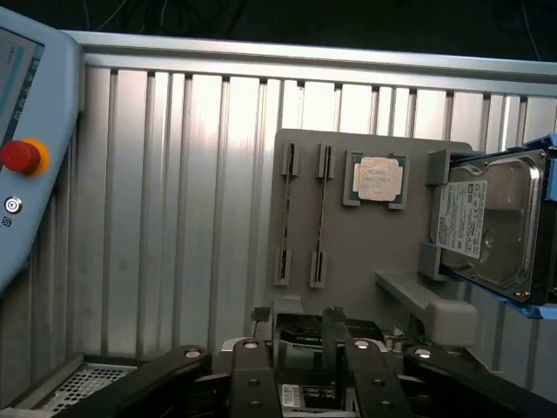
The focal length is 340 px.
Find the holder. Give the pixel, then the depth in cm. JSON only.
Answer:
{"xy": [365, 260], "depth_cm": 36.3}

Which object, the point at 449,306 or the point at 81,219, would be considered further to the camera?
the point at 81,219

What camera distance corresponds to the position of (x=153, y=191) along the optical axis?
368mm

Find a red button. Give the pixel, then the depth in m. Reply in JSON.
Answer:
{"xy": [21, 155], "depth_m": 0.309}

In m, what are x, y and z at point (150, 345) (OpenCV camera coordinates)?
(-0.141, 0.146, 0.376)

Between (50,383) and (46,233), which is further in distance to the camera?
(46,233)

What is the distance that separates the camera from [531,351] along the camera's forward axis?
38.0 cm

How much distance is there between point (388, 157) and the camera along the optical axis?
0.355m

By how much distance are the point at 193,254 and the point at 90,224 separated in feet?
0.383

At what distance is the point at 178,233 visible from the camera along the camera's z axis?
0.370 meters

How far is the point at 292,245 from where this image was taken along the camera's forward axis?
362 mm

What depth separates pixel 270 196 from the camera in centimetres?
36.7

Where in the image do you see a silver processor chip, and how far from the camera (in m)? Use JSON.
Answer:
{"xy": [379, 179], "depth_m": 0.346}

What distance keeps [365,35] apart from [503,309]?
1075 millimetres

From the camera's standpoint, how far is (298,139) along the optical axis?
35.9 centimetres

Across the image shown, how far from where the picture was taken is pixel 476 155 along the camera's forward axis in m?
0.310

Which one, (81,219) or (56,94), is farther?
(81,219)

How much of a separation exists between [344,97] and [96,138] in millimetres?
269

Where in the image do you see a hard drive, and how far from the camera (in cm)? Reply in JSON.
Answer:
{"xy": [488, 223], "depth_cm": 25.7}

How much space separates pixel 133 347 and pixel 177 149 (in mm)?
224

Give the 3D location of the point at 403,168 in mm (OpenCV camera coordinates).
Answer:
(128, -45, 348)
